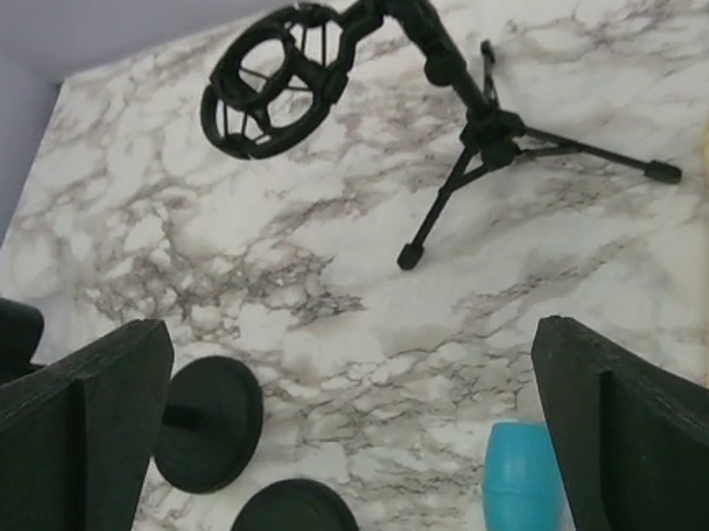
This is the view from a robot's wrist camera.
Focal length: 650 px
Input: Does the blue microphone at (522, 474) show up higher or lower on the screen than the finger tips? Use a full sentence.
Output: In the image, the blue microphone at (522, 474) appears lower than the finger tips.
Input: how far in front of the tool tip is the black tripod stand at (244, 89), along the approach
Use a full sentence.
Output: For the fingertips to be even with the black tripod stand at (244, 89), the arm must advance 20.8 cm.
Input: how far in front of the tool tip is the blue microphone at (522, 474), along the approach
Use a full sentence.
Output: For the fingertips to be even with the blue microphone at (522, 474), the arm must advance 5.1 cm.
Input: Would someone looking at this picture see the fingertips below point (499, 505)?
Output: No.
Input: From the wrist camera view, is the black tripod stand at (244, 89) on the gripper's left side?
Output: yes
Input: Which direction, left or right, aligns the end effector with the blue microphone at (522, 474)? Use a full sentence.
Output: To center on the blue microphone at (522, 474), the arm must translate right.
